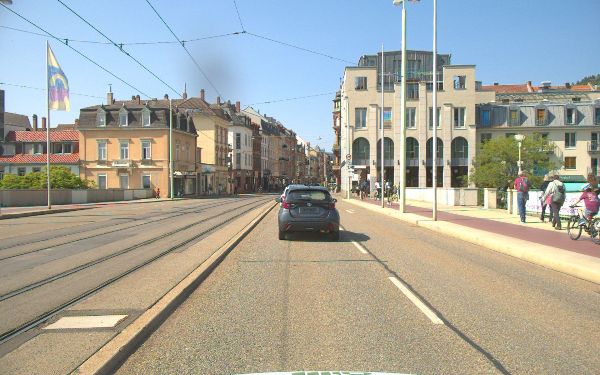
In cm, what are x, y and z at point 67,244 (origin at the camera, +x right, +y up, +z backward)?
(-612, -148, -1298)

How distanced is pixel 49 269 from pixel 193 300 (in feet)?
12.2

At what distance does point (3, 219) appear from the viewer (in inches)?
992

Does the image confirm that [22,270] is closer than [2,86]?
Yes

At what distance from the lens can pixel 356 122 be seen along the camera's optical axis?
213 feet

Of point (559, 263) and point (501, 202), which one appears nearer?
point (559, 263)

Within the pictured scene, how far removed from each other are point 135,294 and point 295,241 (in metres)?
7.49

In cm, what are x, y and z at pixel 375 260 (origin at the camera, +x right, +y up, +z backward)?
(145, -150, -1043)

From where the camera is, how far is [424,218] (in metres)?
21.3

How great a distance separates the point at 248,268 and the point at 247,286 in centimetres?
161

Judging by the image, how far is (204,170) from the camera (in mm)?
75463

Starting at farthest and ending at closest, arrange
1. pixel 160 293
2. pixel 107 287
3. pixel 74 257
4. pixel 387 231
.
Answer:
1. pixel 387 231
2. pixel 74 257
3. pixel 107 287
4. pixel 160 293

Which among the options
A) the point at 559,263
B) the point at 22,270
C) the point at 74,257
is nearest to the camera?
the point at 22,270

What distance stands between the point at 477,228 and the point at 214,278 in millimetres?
10367

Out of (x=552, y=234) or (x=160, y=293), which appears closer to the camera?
(x=160, y=293)

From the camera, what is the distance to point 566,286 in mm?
7978

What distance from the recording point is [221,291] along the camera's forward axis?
7322 mm

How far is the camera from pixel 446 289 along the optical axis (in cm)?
759

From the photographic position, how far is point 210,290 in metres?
7.36

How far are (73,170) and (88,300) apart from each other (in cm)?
6157

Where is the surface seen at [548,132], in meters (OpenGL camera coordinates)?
(28.20, 5.80, -58.39)

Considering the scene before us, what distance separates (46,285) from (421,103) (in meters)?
54.9

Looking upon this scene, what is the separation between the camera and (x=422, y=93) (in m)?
58.6
